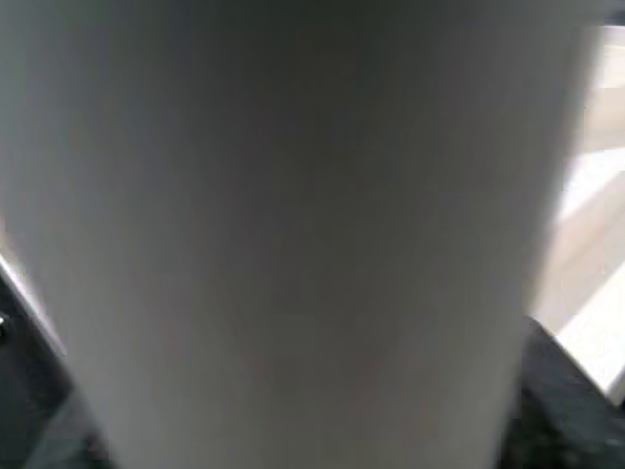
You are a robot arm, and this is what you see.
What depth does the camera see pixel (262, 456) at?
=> Pixel (262, 456) lies at roughly 0.059 meters from the camera.
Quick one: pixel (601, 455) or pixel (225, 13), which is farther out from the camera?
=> Given pixel (225, 13) and pixel (601, 455), the farther one from the lens is pixel (601, 455).
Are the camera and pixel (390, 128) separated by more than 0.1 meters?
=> no
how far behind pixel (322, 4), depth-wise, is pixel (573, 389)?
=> Taking pixel (322, 4) as the reference, pixel (573, 389) is farther away by 0.029 meters.
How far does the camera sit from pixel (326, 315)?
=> The z-distance from the camera to pixel (326, 315) is 0.050 meters.
